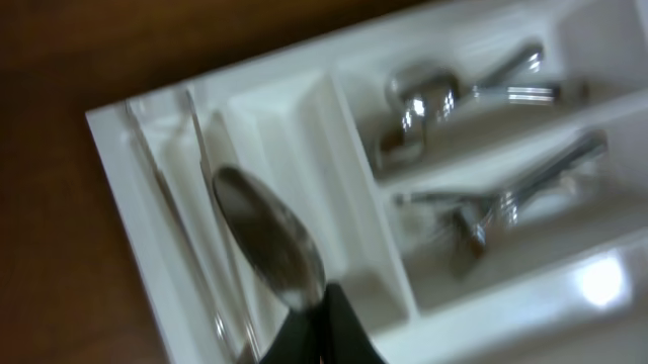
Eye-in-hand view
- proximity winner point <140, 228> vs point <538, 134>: Point <140, 228>
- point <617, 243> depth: 10.3 inches
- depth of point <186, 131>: 10.2 inches
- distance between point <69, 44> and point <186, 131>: 5.3 inches
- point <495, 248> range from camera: 11.4 inches
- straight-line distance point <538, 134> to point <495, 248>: 4.0 inches
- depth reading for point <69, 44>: 11.0 inches
